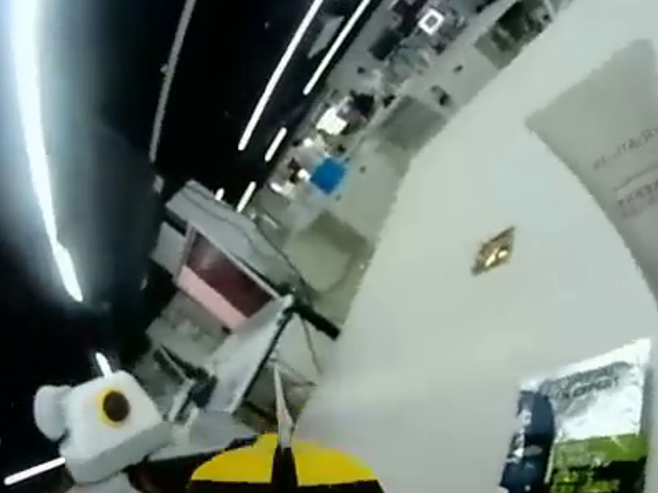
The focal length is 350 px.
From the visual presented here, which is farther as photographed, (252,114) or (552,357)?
(252,114)

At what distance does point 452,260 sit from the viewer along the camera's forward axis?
1.688ft

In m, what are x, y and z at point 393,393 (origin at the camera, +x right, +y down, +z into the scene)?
(0.086, 0.183, 0.413)

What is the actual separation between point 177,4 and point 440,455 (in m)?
3.245

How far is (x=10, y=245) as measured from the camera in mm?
2026

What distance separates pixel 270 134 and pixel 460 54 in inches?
147.84

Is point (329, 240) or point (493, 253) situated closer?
point (493, 253)

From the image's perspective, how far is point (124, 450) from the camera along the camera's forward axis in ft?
0.573

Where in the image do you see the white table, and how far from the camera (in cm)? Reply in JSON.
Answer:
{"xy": [475, 355], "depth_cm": 33.2}

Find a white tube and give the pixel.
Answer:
(625,139)

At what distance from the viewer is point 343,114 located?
5.025 meters

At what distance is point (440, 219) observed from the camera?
65.6 cm

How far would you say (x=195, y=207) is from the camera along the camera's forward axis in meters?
4.588

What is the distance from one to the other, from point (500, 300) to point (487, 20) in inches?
99.56

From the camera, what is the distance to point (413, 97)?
185.8 centimetres

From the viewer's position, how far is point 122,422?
0.604ft

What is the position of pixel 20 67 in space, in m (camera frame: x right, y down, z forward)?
(-1.564, -1.050, 1.150)

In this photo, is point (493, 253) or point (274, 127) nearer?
point (493, 253)

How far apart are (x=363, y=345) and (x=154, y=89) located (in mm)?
3264
